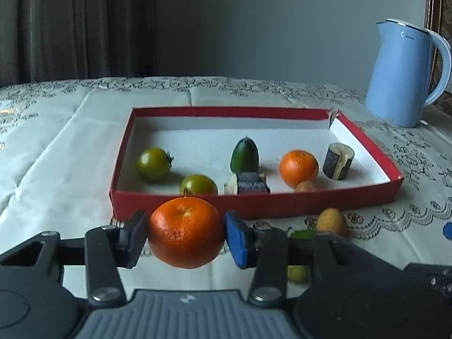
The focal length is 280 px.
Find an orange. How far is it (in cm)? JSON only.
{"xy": [185, 236], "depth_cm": 12.2}
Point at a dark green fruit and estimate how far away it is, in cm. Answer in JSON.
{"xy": [245, 155], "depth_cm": 28.8}
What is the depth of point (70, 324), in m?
0.05
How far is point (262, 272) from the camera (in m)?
0.07
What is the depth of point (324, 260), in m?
0.07
